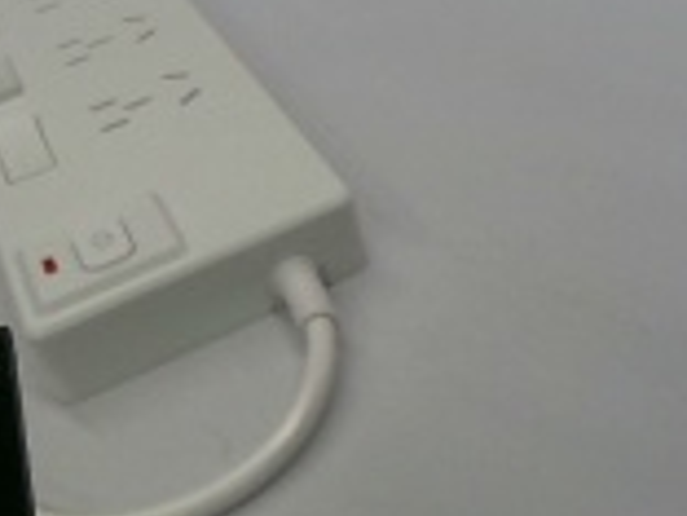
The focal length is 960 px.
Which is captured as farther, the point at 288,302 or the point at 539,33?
the point at 539,33

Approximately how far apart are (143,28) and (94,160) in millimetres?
71

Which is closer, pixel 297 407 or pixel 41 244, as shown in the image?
pixel 297 407

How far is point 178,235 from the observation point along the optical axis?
9.36 inches

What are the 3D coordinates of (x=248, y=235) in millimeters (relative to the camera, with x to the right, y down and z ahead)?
(-23, -5, 235)

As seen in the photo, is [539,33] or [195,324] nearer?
[195,324]

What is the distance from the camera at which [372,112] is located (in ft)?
1.010

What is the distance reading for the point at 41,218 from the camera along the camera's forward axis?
253 mm

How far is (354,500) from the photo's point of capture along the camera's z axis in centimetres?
20.4

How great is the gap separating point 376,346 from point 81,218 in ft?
0.273

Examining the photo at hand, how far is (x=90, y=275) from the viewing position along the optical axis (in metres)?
0.231

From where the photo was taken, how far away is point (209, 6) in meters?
0.376

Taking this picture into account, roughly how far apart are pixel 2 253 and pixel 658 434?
165mm

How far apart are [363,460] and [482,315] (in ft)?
0.163

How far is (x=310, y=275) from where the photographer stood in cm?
23.9

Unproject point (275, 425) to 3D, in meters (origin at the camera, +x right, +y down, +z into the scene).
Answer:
(-0.015, 0.037, 0.213)

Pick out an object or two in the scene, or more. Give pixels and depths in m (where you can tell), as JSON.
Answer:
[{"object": "strip", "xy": [116, 165], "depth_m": 0.266}, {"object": "cable", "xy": [213, 496]}]

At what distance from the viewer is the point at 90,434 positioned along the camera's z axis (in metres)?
0.230
